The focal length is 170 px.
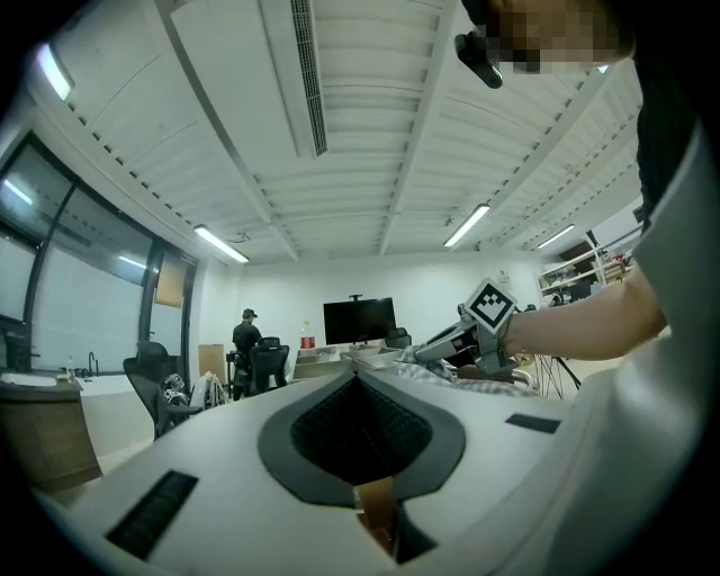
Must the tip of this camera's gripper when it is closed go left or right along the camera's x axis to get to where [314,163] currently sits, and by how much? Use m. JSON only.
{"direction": "left", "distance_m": 0.502}

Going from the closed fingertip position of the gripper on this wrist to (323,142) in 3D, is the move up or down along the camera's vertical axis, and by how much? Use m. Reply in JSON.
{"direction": "up", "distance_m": 1.272}

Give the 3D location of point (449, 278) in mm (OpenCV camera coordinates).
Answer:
(2067, -155, 3560)

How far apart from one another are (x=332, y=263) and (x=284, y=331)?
5.830ft

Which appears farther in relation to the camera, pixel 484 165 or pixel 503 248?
pixel 503 248

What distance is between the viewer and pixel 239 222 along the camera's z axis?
7.853 feet

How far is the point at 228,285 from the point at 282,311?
4.513 feet

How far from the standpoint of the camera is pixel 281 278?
356.1 cm

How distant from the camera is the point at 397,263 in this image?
3.70 m

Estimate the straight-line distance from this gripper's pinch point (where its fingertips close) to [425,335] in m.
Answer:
3.61

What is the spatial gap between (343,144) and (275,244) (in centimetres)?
245.0

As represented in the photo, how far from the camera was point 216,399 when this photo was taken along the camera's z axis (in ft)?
2.59

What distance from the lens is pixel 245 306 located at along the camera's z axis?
3.34 m

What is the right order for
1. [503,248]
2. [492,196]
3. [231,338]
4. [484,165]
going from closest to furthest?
[484,165] → [492,196] → [231,338] → [503,248]

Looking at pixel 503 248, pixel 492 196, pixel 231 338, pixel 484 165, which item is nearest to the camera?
pixel 484 165

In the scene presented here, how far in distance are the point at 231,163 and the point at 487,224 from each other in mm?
4354

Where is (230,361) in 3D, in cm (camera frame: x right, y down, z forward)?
(-228.5, 137.1, 246.7)

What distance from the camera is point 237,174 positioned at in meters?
1.39

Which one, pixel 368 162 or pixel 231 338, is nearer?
pixel 368 162

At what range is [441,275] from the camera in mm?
3590

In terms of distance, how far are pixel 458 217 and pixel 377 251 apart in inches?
72.16

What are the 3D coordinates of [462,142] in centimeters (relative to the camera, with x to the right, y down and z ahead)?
(119.0, -162.4, 139.6)

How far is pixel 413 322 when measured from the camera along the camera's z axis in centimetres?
335.6

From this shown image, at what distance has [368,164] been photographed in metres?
1.76

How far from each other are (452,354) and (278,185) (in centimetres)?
244.3

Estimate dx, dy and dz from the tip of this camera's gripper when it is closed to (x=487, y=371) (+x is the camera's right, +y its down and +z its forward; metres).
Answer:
(0.215, 0.095, 0.121)

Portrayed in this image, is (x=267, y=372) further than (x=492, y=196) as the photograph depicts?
No
